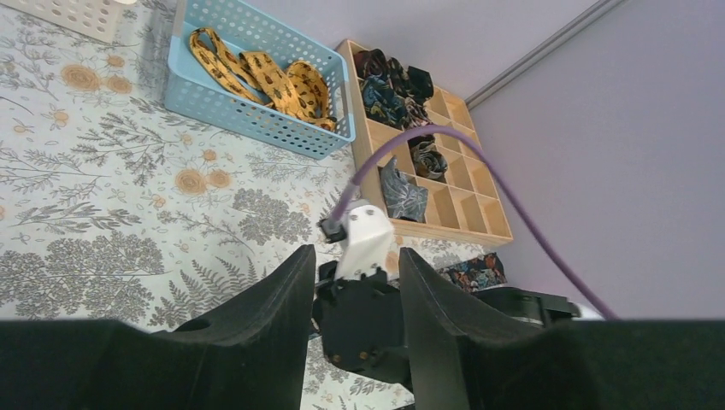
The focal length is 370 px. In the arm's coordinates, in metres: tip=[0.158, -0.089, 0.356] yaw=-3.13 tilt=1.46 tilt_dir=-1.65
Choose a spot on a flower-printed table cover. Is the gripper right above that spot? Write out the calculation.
Flower-printed table cover: pixel (159, 208)
Spot straight below the gripper: (158, 366)
Gap right in the image ≈ -0.048 m
Gap up in the image ≈ 0.179 m
Image right, in the arm's axes = (cos(yaw), sin(yaw)) = (cos(-3.13), sin(-3.13)) = (-1.000, -0.012)
Image up, in the arm's axes = (-sin(yaw), cos(yaw)) = (0.012, -1.000)
Move = gap right × image right + gap up × image up = -0.048 × (-1.000, -0.012) + 0.179 × (0.012, -1.000) = (0.050, -0.178) m
New position = tip + move = (0.158, -0.089) + (0.050, -0.178) = (0.208, -0.267) m
Length of the move = √(0.050² + (-0.178)²) = 0.185 m
Lined up (within 0.02 m)? 0.185 ≥ 0.02, so no
